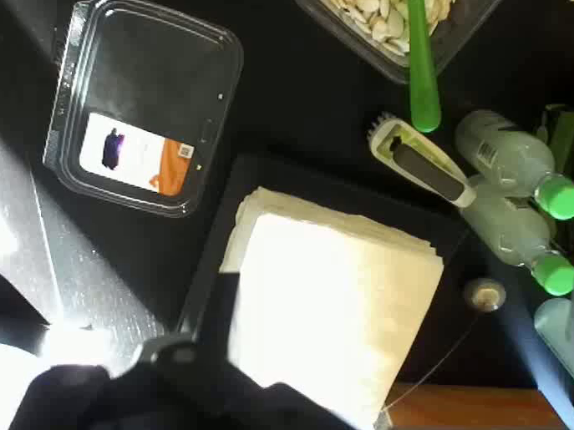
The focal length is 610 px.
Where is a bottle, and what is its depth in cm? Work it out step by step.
Position in the image: (504, 152)
Opposite edges: (499, 188), (543, 142)
Span in pixels = √((543 - 499)² + (188 - 142)²) = 64 px
Actual span ≈ 4.8 cm
Distance from the camera = focal length × actual span / span in pixels = 610 × 4.8 / 64 = 45.8 cm
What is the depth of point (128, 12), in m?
0.489
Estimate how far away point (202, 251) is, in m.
0.586
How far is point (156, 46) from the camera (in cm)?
50.1
